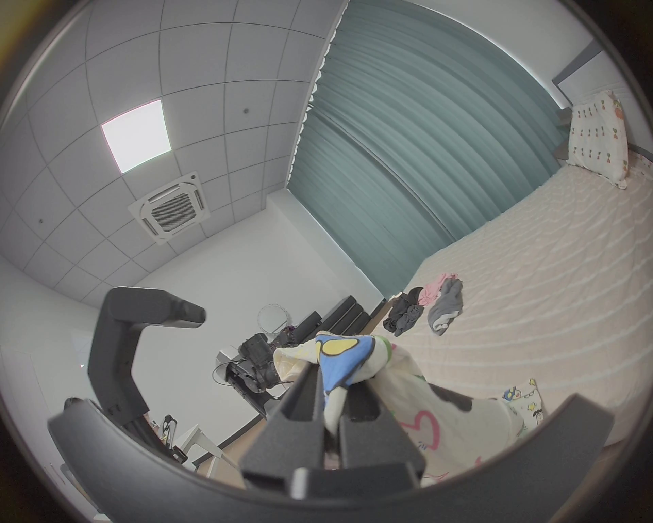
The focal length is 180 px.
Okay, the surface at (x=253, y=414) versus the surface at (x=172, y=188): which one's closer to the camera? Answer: surface at (x=172, y=188)
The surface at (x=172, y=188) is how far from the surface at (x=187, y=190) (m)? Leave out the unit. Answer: 0.21
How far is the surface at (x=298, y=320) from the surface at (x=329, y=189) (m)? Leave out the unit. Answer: 2.14
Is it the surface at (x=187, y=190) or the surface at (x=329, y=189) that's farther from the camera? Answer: surface at (x=329, y=189)
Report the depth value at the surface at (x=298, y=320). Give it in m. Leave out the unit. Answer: 2.80
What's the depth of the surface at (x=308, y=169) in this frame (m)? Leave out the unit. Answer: 2.65
